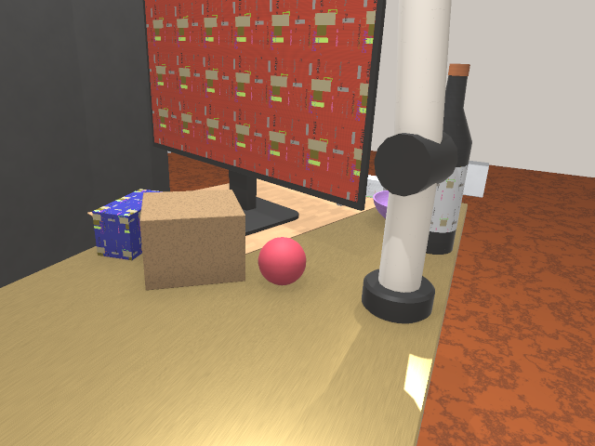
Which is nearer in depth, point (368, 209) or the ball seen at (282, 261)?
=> the ball seen at (282, 261)
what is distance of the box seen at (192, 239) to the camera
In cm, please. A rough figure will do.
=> 57cm
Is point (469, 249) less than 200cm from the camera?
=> no
